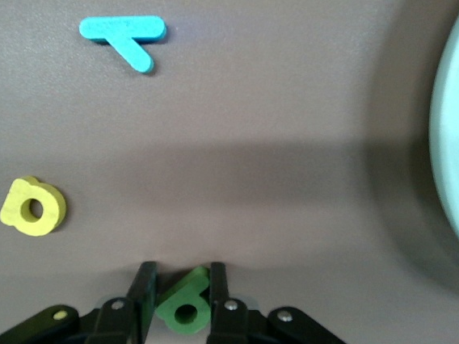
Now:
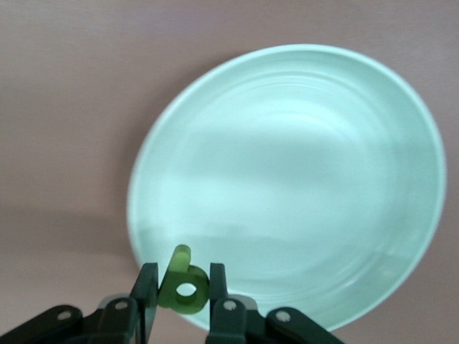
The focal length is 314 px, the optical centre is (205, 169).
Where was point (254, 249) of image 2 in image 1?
out of view
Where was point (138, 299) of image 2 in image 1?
on the gripper
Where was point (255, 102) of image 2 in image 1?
out of view
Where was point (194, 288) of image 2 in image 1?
moved
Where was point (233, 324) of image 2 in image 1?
on the gripper
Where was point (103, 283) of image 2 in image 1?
[354, 276]
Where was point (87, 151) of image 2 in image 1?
[327, 81]
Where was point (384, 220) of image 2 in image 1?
out of view
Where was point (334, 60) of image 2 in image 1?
out of view
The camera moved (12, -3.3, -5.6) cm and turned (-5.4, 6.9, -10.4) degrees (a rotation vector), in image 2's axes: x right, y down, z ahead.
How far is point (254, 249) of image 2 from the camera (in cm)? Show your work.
In image 1: out of view, so can't triangulate
Estimated depth ≈ 22.4 cm
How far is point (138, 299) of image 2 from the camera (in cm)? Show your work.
In image 1: it moves with the camera, so can't triangulate
Estimated depth ≈ 12.4 cm
